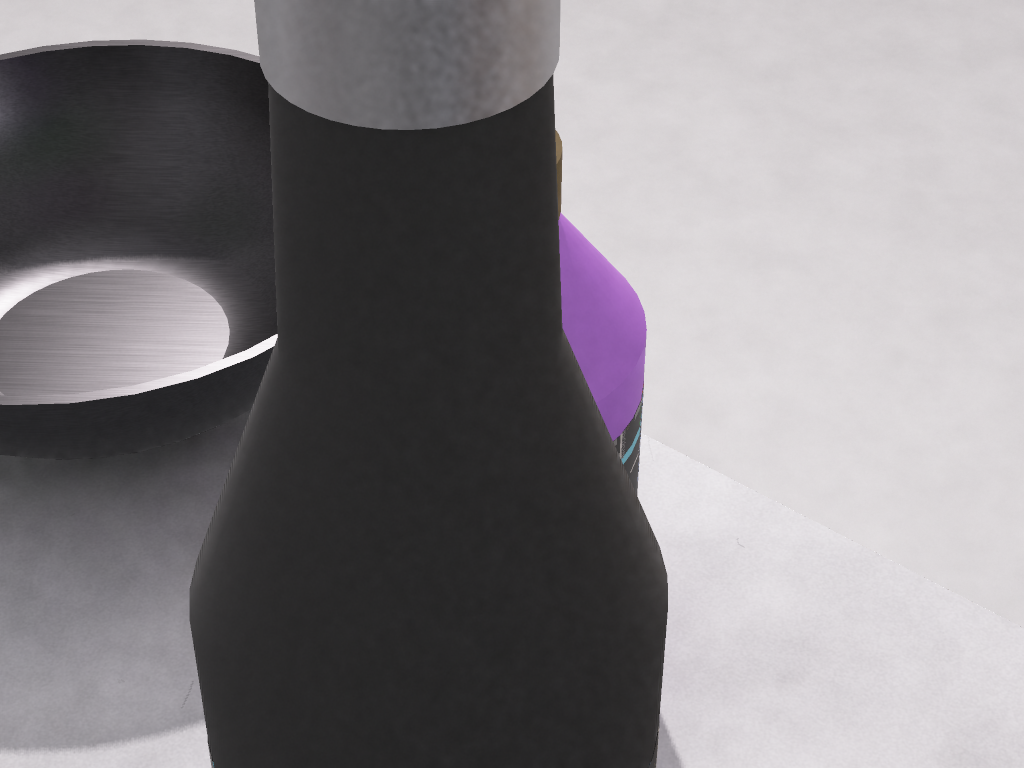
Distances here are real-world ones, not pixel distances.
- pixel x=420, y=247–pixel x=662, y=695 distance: 9.3 inches
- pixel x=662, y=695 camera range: 16.0 inches
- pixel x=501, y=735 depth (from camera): 8.5 inches
